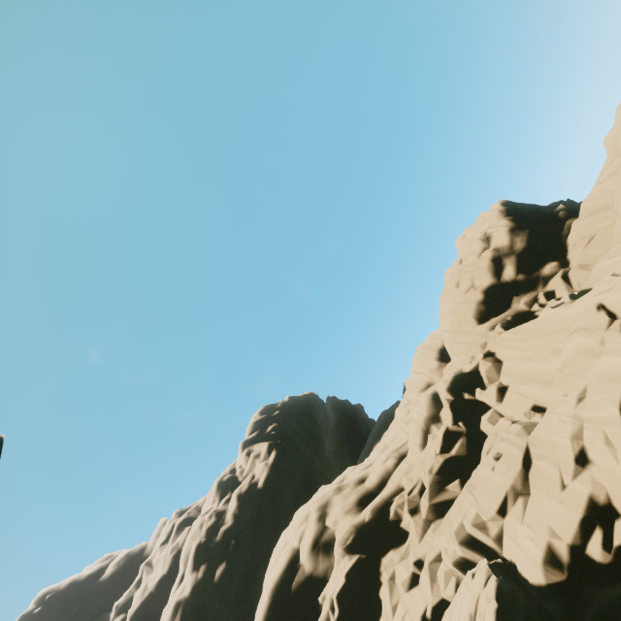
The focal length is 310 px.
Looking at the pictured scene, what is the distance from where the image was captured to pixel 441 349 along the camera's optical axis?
1351 inches

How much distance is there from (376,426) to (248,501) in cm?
2062

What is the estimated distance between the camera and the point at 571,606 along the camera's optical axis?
10.4 metres

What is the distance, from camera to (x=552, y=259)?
2195 cm

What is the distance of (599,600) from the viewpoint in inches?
422

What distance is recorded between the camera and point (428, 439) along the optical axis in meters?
20.8

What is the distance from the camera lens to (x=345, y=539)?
20.9 meters

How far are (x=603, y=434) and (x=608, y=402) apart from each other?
114 cm

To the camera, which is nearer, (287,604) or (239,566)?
(287,604)

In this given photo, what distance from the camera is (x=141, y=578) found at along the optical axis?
5722 centimetres

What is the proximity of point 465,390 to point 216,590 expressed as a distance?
3860 cm

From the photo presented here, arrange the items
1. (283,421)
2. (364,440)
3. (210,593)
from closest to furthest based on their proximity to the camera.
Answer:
1. (210,593)
2. (283,421)
3. (364,440)

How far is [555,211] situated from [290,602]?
35.2 metres

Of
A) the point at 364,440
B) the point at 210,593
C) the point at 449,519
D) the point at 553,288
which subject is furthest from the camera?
the point at 364,440

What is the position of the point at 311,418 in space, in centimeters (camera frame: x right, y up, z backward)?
(27, -1994, -5722)

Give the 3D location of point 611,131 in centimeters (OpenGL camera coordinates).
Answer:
(1891, 1123, -1948)

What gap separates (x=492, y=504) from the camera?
535 inches

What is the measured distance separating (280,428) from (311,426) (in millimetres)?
6117

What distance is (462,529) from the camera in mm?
14445

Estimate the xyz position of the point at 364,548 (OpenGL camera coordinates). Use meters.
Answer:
(3.49, -15.43, -20.11)

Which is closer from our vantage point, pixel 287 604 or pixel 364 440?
pixel 287 604

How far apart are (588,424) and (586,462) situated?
1.25 metres

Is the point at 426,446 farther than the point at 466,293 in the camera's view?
No
